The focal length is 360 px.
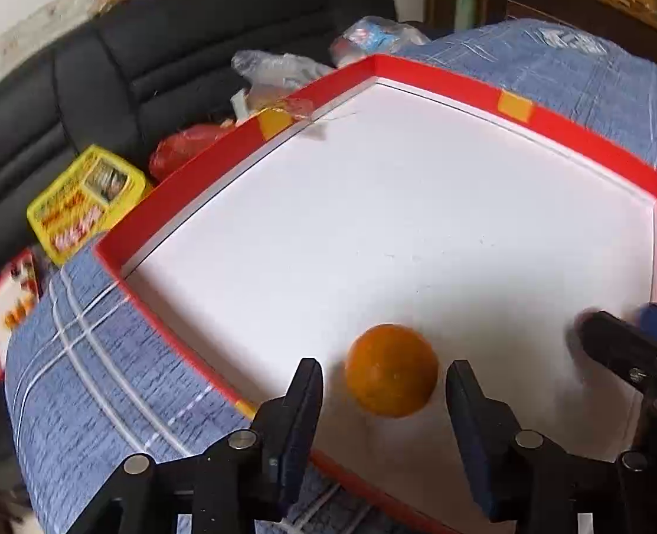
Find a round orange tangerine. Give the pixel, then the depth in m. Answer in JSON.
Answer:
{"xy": [392, 370], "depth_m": 0.113}

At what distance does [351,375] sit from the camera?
0.120m

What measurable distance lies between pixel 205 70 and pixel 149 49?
175mm

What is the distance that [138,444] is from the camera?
0.127 metres

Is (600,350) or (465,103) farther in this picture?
(465,103)

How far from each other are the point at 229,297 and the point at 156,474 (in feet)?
0.349

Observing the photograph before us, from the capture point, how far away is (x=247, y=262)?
0.181 m

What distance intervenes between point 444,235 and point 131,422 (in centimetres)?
17.7

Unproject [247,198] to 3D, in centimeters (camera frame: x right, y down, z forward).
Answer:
(-4.8, -4.0, 20.6)

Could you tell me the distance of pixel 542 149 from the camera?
221 mm

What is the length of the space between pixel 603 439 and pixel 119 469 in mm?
171

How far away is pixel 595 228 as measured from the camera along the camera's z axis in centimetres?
17.4

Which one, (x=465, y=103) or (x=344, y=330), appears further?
(x=465, y=103)

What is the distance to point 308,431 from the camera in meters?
0.093

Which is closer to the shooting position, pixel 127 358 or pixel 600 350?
pixel 600 350

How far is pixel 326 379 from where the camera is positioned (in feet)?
0.465

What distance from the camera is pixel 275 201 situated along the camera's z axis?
20.4 cm

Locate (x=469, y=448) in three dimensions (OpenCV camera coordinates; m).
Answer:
(0.034, 0.046, 0.078)
